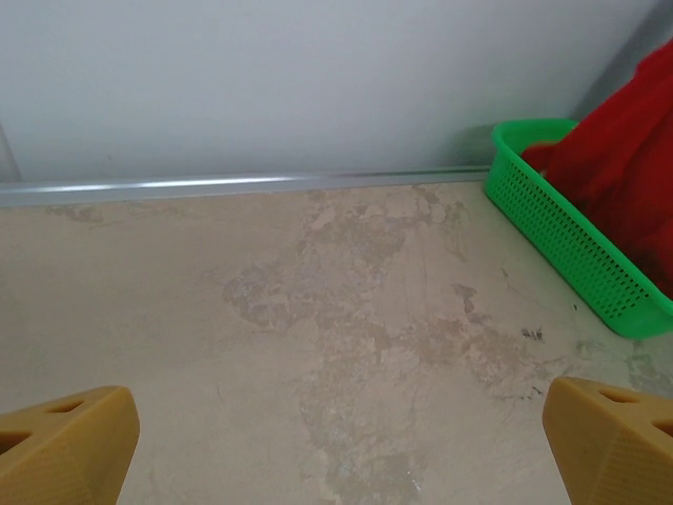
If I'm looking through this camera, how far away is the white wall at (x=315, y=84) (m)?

Around 0.548 meters.

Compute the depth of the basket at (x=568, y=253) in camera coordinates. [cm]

About 54.0 centimeters.

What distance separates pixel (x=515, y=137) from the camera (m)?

0.642 meters, roughly.

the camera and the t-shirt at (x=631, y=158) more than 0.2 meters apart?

yes

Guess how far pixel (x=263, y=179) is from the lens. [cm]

I'd say 55.1 centimeters.

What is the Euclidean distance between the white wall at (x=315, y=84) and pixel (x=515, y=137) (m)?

Somewhere around 0.328 meters.

